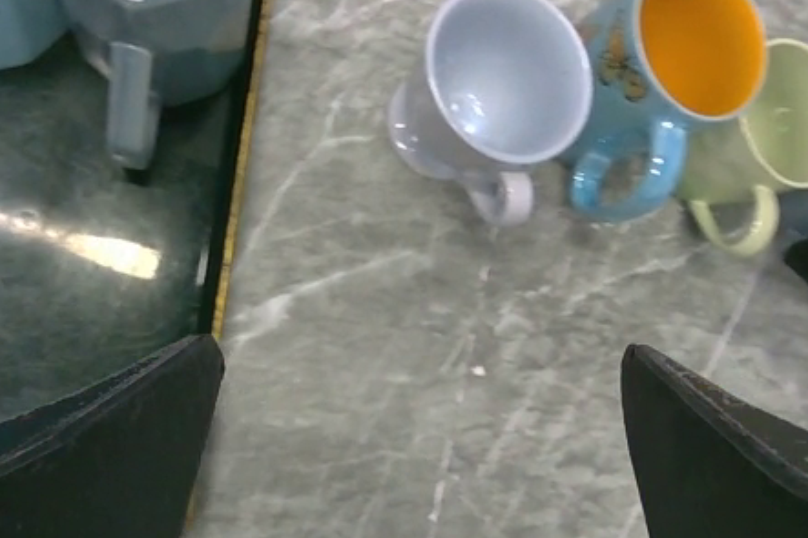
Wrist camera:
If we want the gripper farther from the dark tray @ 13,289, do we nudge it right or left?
right

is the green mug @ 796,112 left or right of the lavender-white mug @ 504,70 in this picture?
right

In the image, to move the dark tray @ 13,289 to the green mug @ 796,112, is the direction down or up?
up

